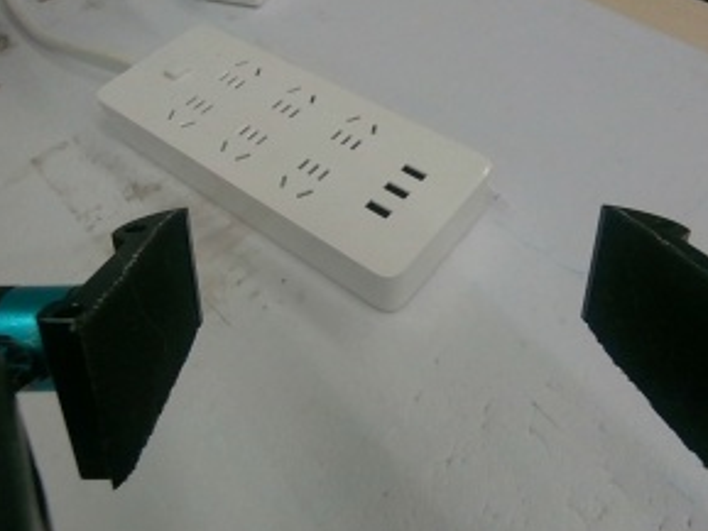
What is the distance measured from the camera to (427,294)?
24.8cm

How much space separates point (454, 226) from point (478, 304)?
0.124ft

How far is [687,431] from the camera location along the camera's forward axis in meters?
0.09

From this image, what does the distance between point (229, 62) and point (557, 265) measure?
215mm

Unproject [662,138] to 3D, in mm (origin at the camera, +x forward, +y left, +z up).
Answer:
(297, -172, 71)

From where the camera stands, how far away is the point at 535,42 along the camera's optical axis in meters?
0.35

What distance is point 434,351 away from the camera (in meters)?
0.23

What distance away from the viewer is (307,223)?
0.786ft

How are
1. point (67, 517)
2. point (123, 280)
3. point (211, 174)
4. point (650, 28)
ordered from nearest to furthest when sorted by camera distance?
1. point (123, 280)
2. point (67, 517)
3. point (211, 174)
4. point (650, 28)

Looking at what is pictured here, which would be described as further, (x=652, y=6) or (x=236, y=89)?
(x=652, y=6)

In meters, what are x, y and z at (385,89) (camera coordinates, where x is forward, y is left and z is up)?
(0.335, -0.020, 0.111)

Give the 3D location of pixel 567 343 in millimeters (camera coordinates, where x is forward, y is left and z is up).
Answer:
(231, -92, -34)

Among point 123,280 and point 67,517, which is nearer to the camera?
point 123,280

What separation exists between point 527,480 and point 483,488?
0.02 meters

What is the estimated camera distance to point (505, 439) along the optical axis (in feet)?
0.69

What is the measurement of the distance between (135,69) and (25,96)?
9.8 cm

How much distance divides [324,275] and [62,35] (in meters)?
0.30

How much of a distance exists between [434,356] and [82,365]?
0.18 meters

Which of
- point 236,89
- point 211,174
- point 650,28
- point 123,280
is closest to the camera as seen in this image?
point 123,280

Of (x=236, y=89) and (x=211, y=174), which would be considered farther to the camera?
(x=236, y=89)

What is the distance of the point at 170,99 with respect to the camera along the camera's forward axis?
295 millimetres

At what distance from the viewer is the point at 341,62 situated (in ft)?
1.16

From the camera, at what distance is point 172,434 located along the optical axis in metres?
0.22
